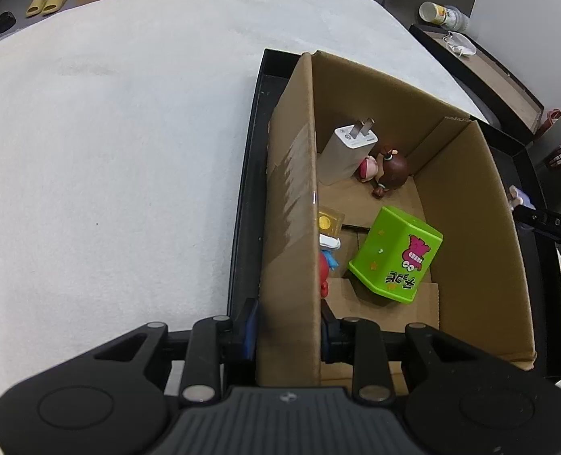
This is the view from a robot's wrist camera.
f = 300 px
Guess how far the green cube seen at (x=395, y=260) is from the lens.
17.9 centimetres.
Guess how far the brown-haired figurine seen at (x=387, y=169) is from the lens.
23.8 centimetres.
Guess how far the cardboard box seen at (x=290, y=207) is from the lens.
14.8 centimetres.
Guess how far the white cloth-covered table seen at (x=109, y=147) is from the lens.
22.7 centimetres.
Guess how far the white charger seen at (x=349, y=155) is from the lens.
21.8 centimetres.
Guess how far the surface at (x=226, y=121) is from the lens.
26.6 centimetres.
How far does the cardboard box seen at (x=290, y=207) sit from the green cube seen at (x=395, y=260)?
8.0 centimetres.
